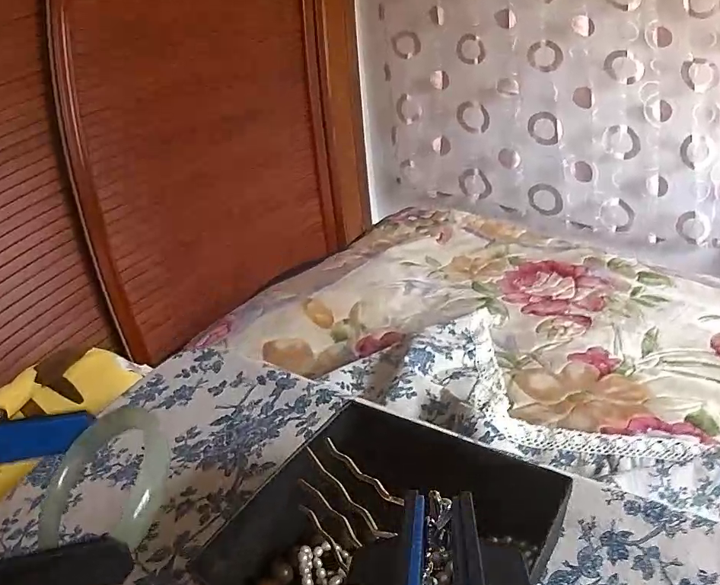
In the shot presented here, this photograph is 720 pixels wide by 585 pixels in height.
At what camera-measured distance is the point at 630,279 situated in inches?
40.86

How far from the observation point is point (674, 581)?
16.3 centimetres

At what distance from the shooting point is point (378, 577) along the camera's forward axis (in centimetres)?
7.8

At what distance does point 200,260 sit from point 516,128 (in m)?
1.46

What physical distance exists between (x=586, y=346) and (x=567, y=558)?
0.70m

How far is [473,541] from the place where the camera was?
8.7 centimetres

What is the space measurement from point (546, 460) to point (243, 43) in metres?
1.10

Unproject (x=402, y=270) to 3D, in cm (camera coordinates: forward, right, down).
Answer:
(115.5, 10.2, -5.4)

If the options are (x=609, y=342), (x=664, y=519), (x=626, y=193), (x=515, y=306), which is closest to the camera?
(x=664, y=519)

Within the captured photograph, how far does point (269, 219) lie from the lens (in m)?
1.22

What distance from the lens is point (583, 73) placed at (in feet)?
5.25

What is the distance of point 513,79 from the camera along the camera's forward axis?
178.5cm

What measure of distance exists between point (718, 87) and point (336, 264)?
5.127ft

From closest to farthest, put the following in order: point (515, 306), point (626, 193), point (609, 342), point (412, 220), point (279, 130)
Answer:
point (609, 342) < point (515, 306) < point (279, 130) < point (412, 220) < point (626, 193)

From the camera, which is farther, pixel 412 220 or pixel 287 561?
pixel 412 220

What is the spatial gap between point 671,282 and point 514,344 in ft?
1.76

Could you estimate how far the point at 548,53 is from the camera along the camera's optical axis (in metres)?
1.65

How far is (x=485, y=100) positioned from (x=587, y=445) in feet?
5.60

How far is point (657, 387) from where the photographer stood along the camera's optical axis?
0.68m

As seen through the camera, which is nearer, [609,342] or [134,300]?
[609,342]

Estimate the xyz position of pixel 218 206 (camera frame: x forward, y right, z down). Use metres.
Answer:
(1.072, -0.336, -0.211)

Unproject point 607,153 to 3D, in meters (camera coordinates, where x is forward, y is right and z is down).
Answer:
(1.679, 0.970, -0.618)

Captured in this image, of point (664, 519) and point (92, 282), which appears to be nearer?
point (664, 519)
